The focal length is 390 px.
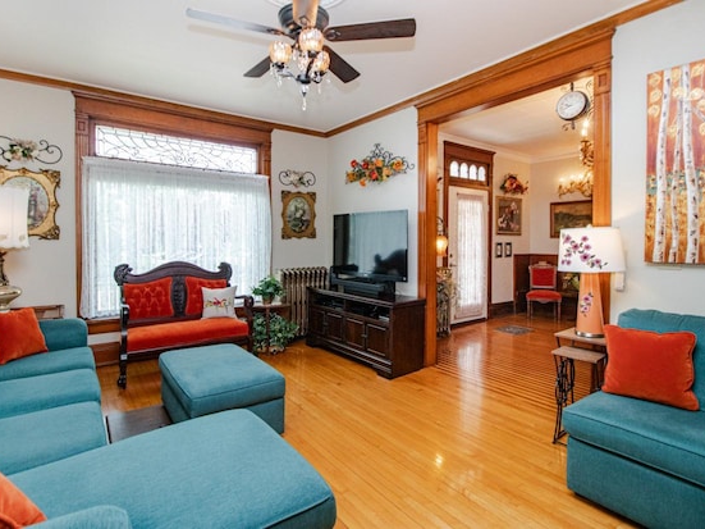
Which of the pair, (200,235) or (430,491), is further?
(200,235)

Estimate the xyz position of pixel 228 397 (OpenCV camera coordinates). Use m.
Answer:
(-0.78, 0.83, 2.40)

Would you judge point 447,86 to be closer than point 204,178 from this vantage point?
Yes

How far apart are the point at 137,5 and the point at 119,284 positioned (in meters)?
2.64

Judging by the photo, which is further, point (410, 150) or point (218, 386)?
point (410, 150)

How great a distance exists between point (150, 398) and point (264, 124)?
140 inches

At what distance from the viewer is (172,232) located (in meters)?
4.46

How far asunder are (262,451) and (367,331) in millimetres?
2717

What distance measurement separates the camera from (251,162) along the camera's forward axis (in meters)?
5.19

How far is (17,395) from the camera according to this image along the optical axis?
6.64 feet

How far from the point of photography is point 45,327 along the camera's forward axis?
9.71 feet

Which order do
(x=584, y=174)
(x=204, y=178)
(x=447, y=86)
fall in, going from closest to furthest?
(x=447, y=86)
(x=204, y=178)
(x=584, y=174)

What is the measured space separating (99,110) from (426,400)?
4405 mm

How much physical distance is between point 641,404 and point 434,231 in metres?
2.54

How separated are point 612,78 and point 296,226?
12.5 ft

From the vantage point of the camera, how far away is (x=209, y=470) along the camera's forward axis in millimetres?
1426

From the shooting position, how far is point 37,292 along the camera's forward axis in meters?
3.76

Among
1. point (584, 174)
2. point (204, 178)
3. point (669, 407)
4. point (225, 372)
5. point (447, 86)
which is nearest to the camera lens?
point (669, 407)

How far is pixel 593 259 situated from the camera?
104 inches

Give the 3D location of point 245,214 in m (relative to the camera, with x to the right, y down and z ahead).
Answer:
(-1.39, -0.64, 4.98)

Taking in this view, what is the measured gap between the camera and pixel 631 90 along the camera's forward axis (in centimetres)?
276

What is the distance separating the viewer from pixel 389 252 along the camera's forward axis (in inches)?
174

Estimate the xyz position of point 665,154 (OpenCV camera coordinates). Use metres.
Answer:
(1.99, -0.70, 2.59)
